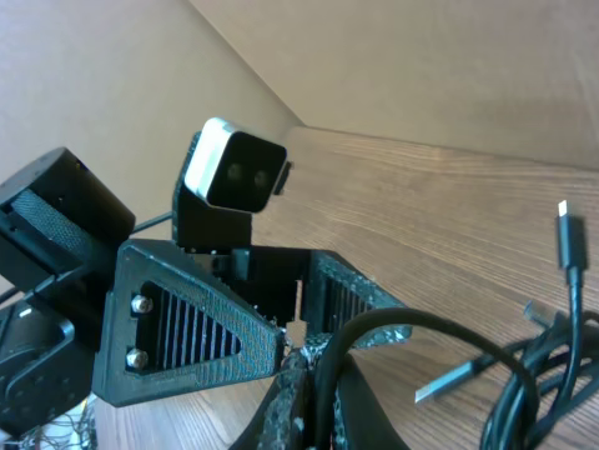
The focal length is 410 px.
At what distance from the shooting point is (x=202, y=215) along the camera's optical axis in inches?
9.06

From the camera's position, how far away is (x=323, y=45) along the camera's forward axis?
583 mm

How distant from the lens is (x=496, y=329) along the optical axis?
1.346 ft

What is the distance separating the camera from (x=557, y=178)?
44.8 centimetres

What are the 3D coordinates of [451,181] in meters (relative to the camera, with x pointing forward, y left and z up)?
(0.560, -0.216, 0.061)

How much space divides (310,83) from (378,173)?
0.683 ft

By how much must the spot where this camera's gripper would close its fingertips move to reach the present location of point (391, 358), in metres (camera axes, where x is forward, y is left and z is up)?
(0.385, -0.104, -0.125)

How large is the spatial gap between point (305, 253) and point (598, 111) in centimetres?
31.6

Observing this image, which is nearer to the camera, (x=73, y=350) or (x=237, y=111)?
(x=73, y=350)

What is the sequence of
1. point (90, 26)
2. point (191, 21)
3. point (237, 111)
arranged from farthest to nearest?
1. point (237, 111)
2. point (191, 21)
3. point (90, 26)

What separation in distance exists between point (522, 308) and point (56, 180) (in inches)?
16.35

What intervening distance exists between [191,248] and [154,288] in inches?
2.33

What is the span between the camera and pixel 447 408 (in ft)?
1.326

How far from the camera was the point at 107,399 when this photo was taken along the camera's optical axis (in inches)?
6.50

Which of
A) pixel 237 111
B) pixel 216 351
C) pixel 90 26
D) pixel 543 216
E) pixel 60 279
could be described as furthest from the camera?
pixel 237 111

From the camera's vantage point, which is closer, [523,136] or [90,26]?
[523,136]

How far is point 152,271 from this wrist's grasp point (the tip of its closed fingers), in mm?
95

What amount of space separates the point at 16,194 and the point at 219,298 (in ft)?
0.421

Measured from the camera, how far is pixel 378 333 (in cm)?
20.9

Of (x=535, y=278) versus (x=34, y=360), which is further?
(x=535, y=278)

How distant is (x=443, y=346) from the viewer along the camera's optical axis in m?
0.441

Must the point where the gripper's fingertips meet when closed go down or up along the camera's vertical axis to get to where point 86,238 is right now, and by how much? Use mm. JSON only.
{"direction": "up", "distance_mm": 27}

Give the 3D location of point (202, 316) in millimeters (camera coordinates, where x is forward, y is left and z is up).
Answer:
(155, 36, -34)

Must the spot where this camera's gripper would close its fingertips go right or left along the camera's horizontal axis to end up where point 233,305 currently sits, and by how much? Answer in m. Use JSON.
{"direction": "left", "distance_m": 0.030}

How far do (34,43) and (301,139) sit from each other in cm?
52.8

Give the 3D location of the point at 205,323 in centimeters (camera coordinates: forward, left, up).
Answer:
(15.4, 3.5, -3.6)

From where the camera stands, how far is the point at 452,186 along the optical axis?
55.2 cm
